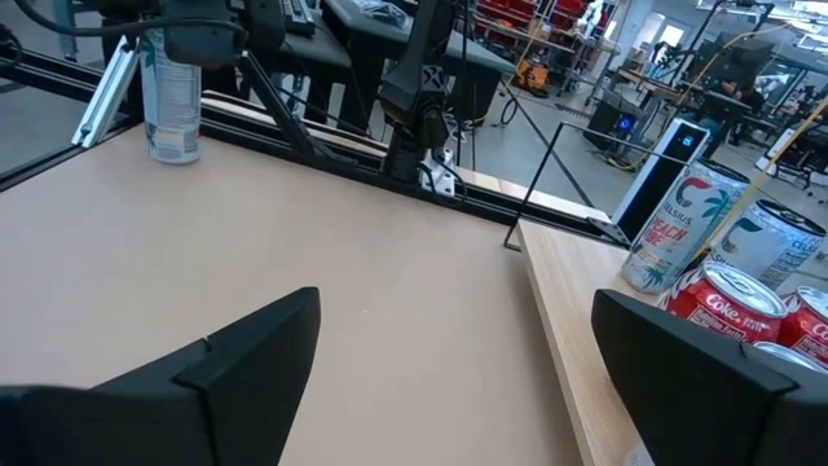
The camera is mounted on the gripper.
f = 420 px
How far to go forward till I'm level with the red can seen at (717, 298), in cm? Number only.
14.6

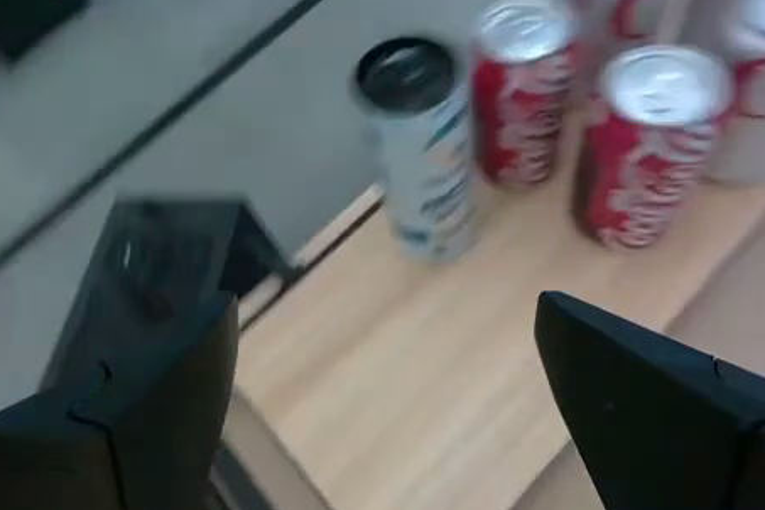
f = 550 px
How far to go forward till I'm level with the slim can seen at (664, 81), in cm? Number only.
18.7

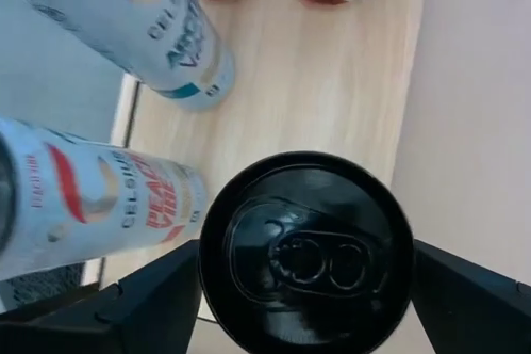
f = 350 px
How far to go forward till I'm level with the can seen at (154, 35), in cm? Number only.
7.9

